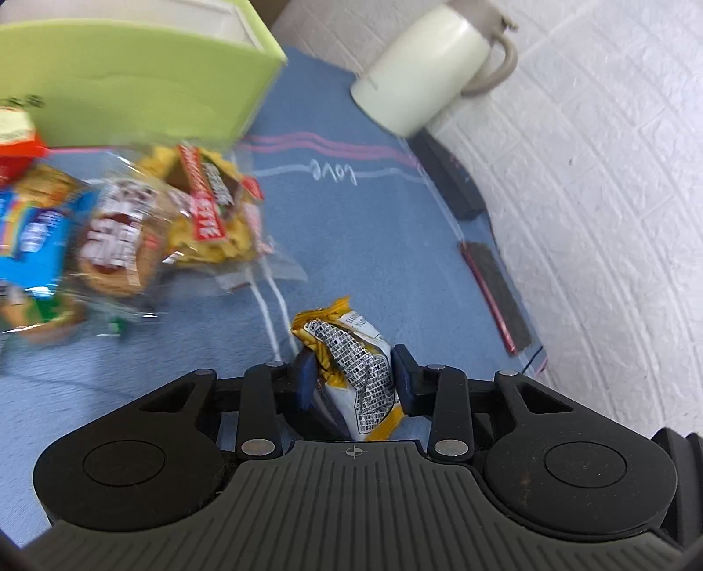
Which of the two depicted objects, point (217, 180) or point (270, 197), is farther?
point (270, 197)

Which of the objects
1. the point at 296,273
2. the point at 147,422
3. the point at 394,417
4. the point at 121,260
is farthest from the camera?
the point at 296,273

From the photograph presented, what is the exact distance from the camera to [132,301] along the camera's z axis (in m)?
0.118

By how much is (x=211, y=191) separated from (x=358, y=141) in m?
0.264

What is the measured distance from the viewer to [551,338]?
0.424 metres

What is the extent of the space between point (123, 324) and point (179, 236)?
0.052 metres

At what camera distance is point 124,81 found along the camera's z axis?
0.424 ft

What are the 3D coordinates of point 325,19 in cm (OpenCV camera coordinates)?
(-8.8, -69.4, 67.9)

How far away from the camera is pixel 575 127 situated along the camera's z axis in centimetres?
36.0

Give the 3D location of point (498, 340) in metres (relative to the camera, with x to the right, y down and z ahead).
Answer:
(0.159, 0.072, 0.345)

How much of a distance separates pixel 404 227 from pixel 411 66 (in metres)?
0.251

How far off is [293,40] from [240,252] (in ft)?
3.050

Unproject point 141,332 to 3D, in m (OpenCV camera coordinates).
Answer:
(-0.106, 0.027, 0.134)

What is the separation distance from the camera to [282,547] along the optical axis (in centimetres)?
3.6

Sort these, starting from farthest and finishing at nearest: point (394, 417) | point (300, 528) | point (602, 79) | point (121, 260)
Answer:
1. point (602, 79)
2. point (394, 417)
3. point (121, 260)
4. point (300, 528)

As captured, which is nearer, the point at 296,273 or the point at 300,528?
the point at 300,528

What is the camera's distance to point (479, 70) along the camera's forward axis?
407 mm

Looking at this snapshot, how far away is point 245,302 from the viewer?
18.1 cm

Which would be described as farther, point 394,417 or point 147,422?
point 394,417

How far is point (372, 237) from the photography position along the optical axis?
0.294 meters

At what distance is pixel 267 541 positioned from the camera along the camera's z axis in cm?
3.7

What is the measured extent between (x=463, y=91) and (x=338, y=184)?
26.0 cm

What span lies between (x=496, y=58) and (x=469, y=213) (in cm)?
26.6
